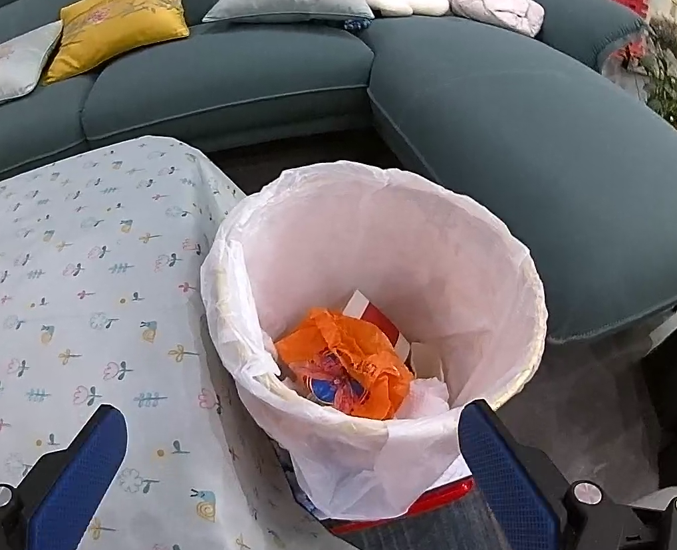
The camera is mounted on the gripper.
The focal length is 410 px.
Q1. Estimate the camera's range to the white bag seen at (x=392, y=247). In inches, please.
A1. 16.5

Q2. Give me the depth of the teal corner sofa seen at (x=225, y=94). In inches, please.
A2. 32.9

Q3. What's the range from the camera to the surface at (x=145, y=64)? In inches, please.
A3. 32.1

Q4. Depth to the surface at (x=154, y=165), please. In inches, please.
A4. 17.2

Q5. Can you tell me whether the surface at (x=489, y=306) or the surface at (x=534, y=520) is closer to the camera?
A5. surface at (x=534, y=520)

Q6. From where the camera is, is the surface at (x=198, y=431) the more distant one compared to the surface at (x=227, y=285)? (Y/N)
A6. N

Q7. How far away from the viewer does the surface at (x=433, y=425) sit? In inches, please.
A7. 8.5

